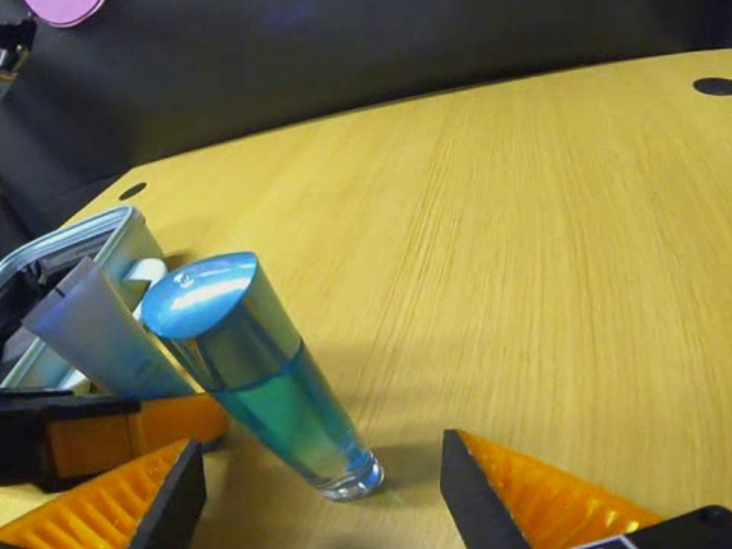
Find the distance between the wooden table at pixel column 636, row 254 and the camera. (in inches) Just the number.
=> 10.8
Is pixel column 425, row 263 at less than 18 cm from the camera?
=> Nope
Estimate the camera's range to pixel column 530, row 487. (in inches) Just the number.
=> 4.6
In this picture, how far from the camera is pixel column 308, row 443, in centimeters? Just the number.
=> 16.7
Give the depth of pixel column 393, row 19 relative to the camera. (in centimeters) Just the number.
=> 58.1
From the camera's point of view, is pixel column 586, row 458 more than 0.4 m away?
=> Nope
